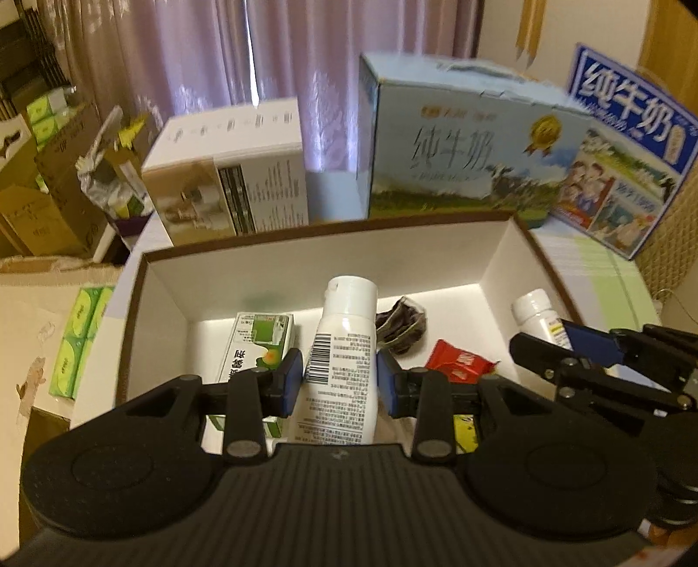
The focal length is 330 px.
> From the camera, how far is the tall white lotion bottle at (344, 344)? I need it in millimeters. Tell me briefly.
Roughly 144 mm from the viewpoint.
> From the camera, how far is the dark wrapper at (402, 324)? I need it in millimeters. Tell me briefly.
Roughly 285 mm from the viewpoint.
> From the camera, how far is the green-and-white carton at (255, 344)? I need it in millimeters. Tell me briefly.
Roughly 276 mm from the viewpoint.
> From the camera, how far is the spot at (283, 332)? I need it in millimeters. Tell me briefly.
Roughly 290 mm from the viewpoint.
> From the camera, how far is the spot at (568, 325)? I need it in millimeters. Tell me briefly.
Roughly 153 mm from the viewpoint.
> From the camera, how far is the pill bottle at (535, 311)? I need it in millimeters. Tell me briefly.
Roughly 156 mm from the viewpoint.
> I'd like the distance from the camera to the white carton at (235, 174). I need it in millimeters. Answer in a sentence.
The white carton at (235, 174) sits about 319 mm away.
